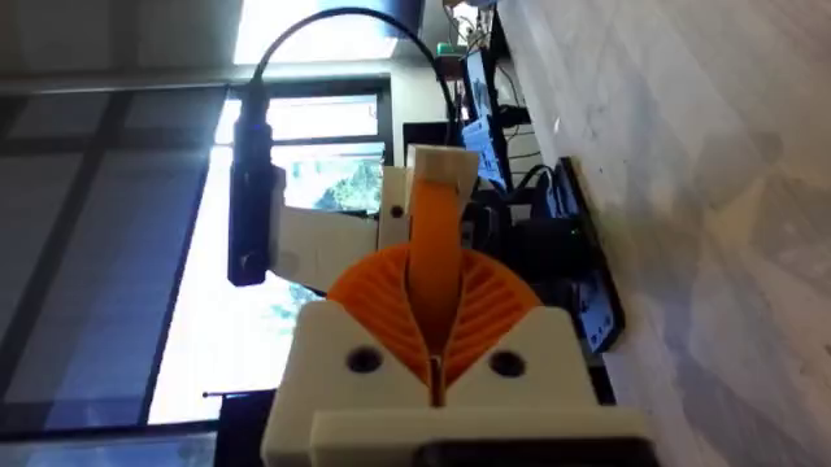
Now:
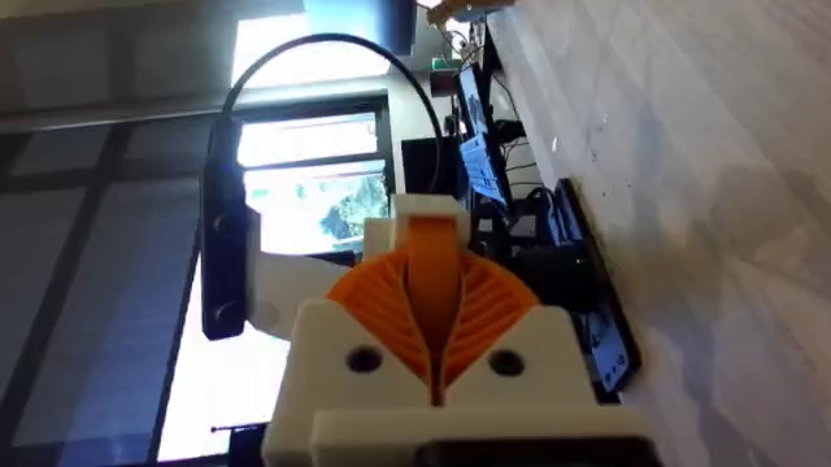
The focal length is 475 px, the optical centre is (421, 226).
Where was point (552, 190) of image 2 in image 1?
[552, 168]
